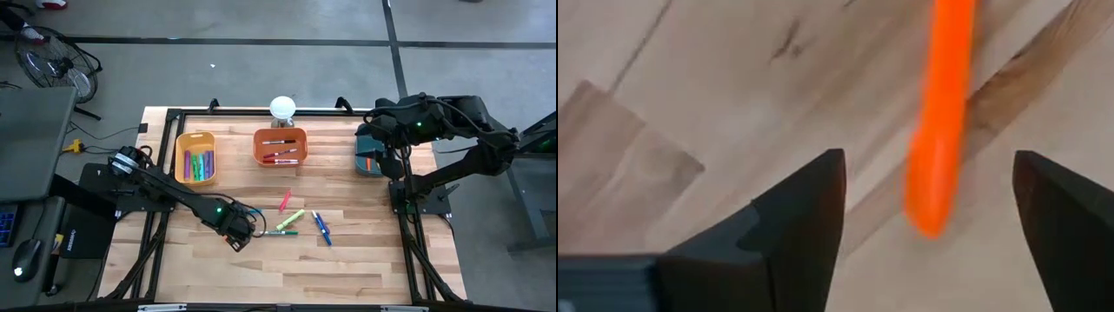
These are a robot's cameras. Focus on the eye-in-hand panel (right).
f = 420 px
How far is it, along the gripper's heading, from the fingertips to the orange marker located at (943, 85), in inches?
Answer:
0.7 inches
